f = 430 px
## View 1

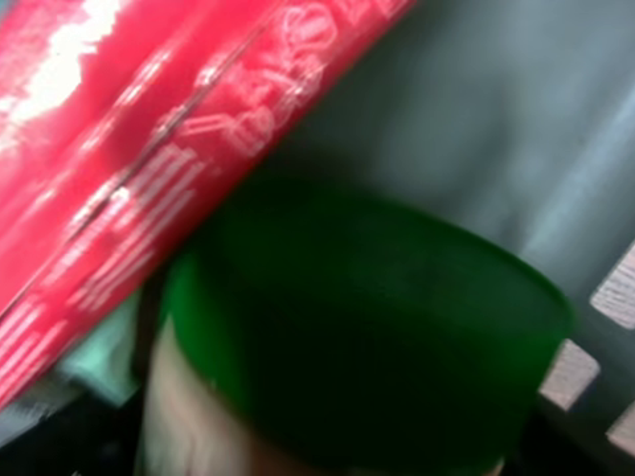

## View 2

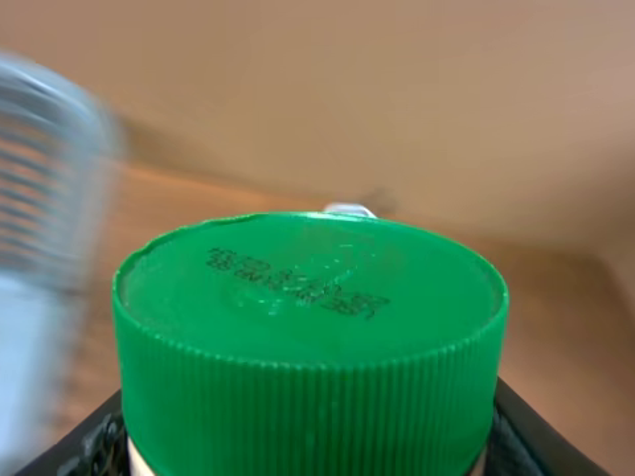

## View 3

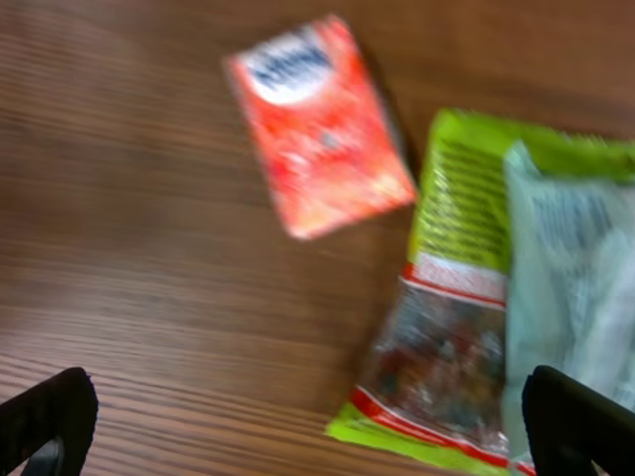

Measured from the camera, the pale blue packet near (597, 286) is 161mm away.
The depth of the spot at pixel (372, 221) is 205mm.
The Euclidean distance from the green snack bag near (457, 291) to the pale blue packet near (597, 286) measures 52mm.
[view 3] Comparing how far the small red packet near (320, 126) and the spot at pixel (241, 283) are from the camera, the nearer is the small red packet near (320, 126).
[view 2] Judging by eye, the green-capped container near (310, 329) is 57mm from the camera.
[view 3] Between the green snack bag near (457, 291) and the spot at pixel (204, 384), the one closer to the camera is the green snack bag near (457, 291).
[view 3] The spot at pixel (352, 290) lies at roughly 213mm from the camera.
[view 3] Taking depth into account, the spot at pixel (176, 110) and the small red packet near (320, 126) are 75mm apart.
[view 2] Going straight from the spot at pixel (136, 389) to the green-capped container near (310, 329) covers 27mm.
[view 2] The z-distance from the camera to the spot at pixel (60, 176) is 367mm.
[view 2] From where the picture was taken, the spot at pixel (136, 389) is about 61mm away.
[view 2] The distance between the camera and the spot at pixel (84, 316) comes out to 488mm.
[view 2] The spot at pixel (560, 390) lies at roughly 735mm from the camera.
